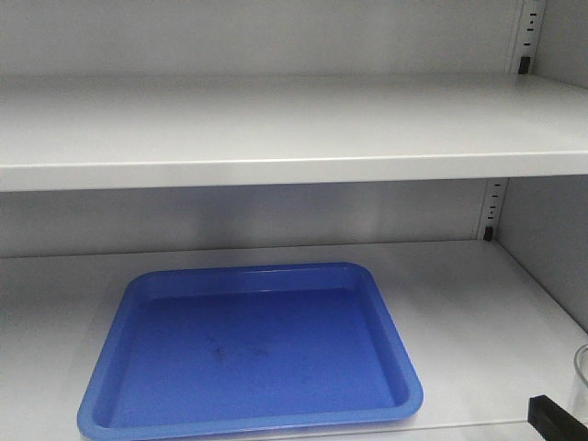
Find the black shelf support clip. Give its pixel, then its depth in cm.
(525, 62), 66.1 cm
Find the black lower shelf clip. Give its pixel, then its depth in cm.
(489, 230), 78.3 cm
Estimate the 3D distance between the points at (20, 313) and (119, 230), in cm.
19.2
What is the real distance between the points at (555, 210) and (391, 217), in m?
0.24
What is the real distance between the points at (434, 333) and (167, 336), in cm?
33.5
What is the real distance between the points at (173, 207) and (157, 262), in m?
0.09
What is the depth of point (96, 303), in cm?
62.2
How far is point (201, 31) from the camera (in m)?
0.62
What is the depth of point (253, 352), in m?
0.54
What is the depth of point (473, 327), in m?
0.58
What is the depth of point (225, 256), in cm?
72.7
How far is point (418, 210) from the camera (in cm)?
75.9
